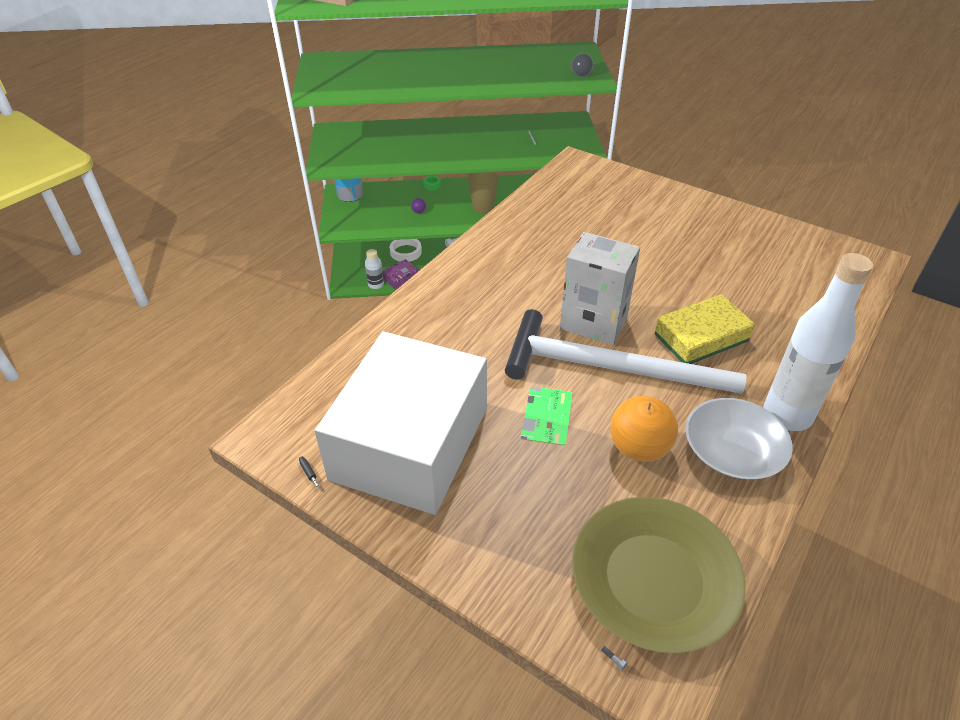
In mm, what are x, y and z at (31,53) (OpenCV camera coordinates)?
(-2064, -1410, 3334)

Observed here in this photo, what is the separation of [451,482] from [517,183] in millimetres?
1495

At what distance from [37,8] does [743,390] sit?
3926 mm

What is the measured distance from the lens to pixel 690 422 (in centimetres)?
85.3

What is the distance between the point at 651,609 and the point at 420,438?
28.4cm

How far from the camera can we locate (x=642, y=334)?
99.2cm

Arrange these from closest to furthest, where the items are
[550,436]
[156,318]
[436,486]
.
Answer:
[436,486]
[550,436]
[156,318]

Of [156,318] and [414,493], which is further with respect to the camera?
[156,318]

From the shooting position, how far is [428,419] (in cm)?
76.9

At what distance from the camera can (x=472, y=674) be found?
4.395ft

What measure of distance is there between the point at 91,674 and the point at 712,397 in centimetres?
122.4

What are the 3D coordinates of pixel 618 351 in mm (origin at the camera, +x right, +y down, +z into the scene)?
(179, -11, 935)

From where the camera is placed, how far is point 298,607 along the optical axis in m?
1.433

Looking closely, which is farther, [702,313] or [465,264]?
[465,264]

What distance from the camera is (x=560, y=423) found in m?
0.880

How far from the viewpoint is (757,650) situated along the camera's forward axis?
1369mm

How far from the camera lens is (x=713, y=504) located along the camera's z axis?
0.799 meters
